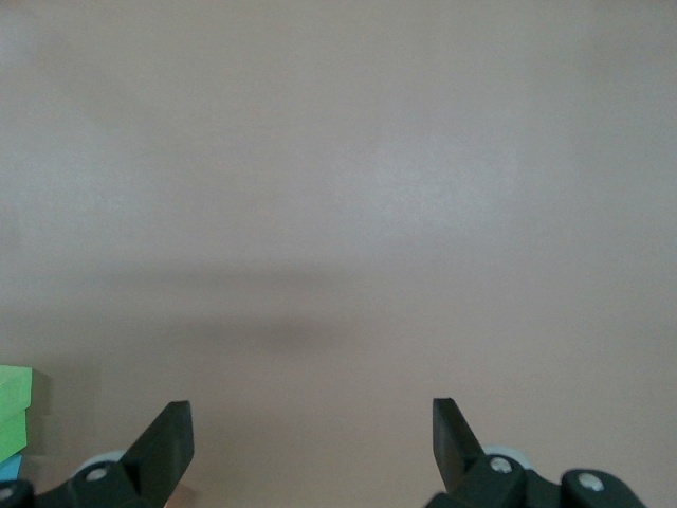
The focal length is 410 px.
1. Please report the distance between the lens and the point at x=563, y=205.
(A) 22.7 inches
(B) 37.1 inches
A
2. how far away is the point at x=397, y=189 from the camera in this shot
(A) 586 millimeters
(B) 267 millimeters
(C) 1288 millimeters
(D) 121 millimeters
A
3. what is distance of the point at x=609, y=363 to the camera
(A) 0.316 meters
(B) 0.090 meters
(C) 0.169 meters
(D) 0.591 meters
D
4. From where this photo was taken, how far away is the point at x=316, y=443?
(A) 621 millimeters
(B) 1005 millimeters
A
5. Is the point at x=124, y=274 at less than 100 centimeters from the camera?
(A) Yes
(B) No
A
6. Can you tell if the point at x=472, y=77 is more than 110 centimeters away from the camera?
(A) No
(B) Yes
A
